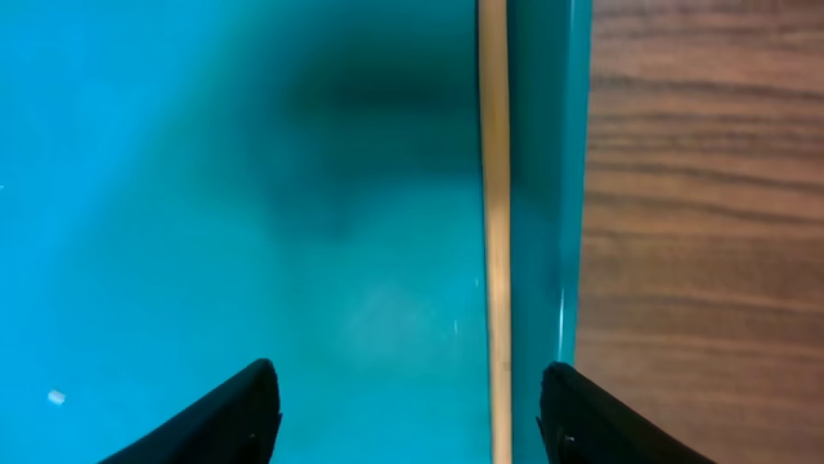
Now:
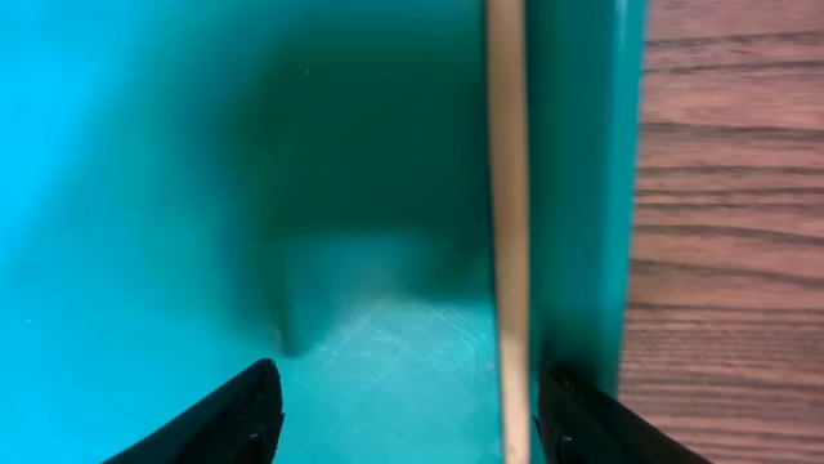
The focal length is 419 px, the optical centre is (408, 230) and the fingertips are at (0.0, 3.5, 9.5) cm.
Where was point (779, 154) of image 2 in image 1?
[716, 105]
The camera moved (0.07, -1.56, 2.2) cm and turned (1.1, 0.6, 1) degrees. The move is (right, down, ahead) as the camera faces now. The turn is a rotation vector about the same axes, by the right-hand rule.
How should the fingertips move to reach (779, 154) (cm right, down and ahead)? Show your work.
Match in image 1: (716, 105)
Lens distortion: small
Corrected for the turn = (716, 105) rotated by (-1.1, -0.6, -1) degrees = (705, 109)
Shift in x = 705 - 779 = -74 px
Pixels from centre = 705 - 408 = 297 px
Depth = (focal length * move right - pixels from centre * move ahead) / shift = (419 * 0.07 - 297 * 2.2) / (-74) = (29.33 - 653.4) / (-74) = -624.07 / (-74) = 8.4 cm
Right of the camera ~ 7.6 cm
Down from the camera ~ -1.6 cm
Offset = (right, down, depth) - fingertips = (7.6, -1.6, 8.4) - (0.0, 3.5, 9.5) = (7.6, -5.1, -1.1) cm
Between the fingers? no
